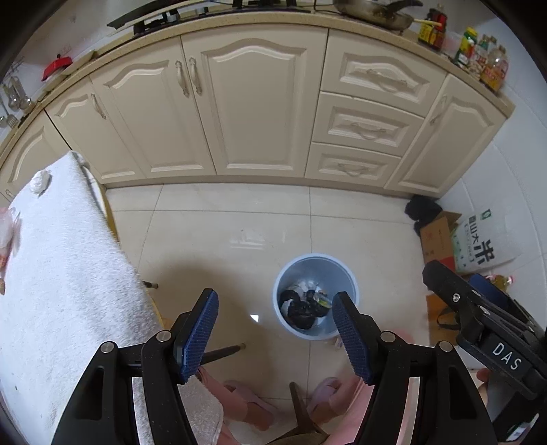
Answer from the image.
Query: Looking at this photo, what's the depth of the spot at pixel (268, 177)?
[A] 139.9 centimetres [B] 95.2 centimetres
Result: [B] 95.2 centimetres
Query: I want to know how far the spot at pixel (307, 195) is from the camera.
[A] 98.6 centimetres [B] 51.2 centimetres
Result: [A] 98.6 centimetres
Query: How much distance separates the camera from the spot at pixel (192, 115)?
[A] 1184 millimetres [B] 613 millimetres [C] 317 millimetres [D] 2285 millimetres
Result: [B] 613 millimetres
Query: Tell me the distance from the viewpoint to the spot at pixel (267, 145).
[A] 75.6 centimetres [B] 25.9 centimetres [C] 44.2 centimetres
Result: [A] 75.6 centimetres
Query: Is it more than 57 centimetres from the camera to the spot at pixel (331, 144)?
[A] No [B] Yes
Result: [B] Yes
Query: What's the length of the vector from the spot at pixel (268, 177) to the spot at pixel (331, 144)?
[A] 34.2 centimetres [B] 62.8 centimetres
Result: [A] 34.2 centimetres
